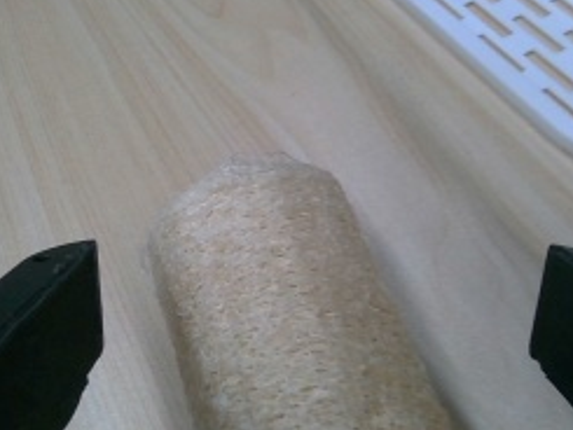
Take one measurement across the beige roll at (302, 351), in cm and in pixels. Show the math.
Actual size ≈ 4.5 cm
Opposite edges: (187, 393), (398, 317)
Size in pixels = sqrt((398 - 187)^2 + (393 - 317)^2) = 224 px
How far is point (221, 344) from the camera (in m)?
0.094
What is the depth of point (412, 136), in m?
0.168
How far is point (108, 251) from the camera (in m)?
0.157
